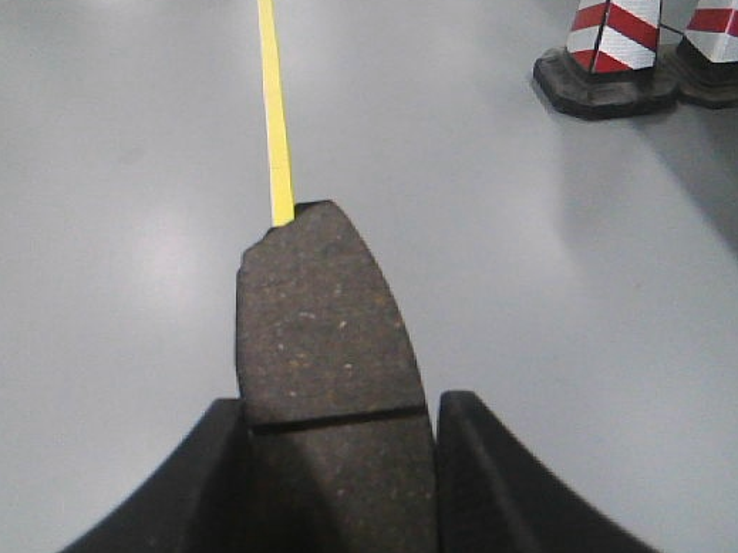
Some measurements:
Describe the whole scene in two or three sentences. A dark, speckled object with a rounded, tapering end is held between black gripper fingers above a smooth grey surface. A thin strip runs from the top edge of the view down to the object. In the upper right corner, two striped objects stand on black bases.
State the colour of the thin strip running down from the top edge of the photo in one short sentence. The thin strip is yellow.
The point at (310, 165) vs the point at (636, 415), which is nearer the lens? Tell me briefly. Pretty sure it's the point at (636, 415).
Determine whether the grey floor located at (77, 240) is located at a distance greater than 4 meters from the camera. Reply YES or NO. NO
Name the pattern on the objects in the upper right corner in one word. Stripes
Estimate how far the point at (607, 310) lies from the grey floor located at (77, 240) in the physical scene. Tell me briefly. ~1.23 meters
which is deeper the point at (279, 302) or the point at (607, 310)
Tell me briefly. The point at (607, 310) is more distant.
